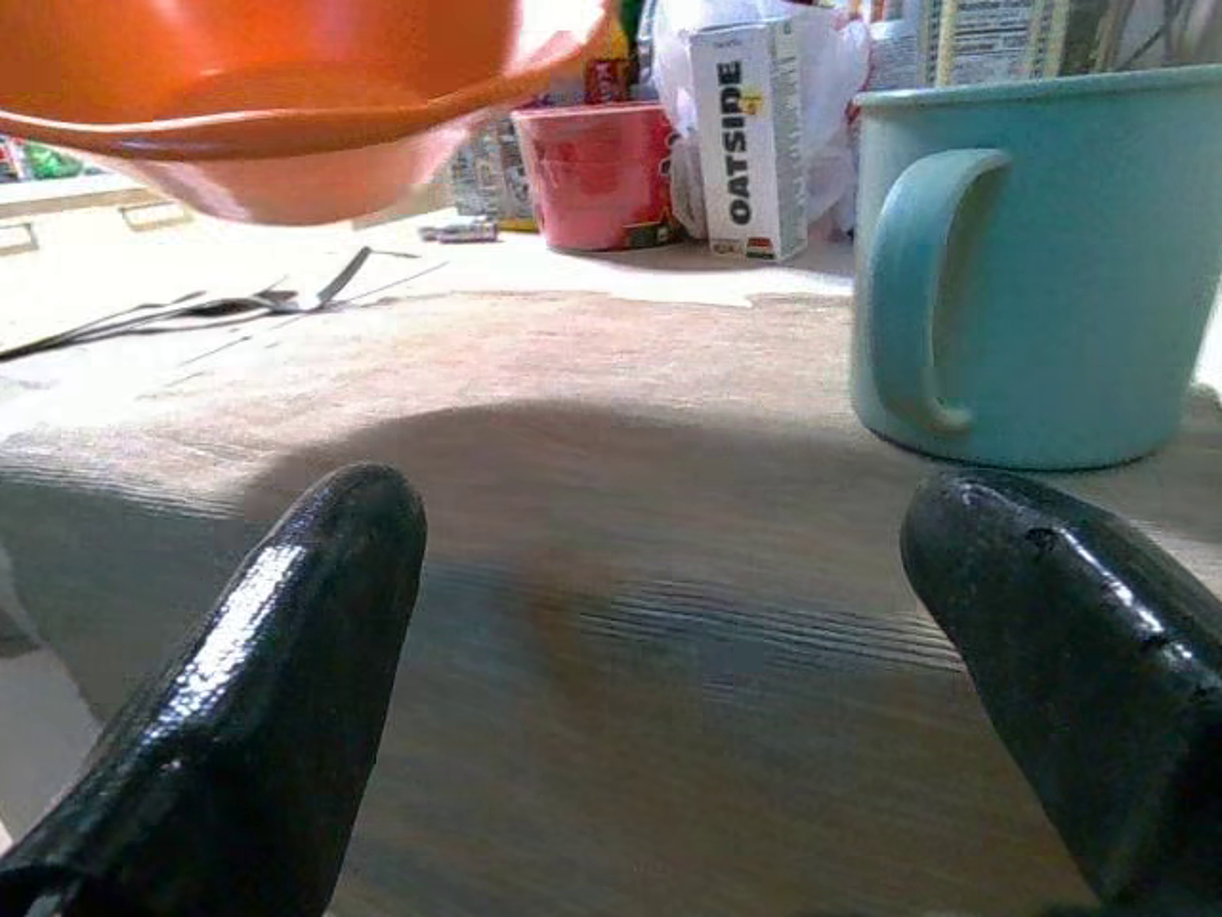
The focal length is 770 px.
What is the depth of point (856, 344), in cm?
17.6
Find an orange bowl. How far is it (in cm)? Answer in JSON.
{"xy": [184, 100], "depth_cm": 22.8}
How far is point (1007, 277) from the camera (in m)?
0.14
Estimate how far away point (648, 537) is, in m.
0.14
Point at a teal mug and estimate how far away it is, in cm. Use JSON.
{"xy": [1041, 214], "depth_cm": 13.4}
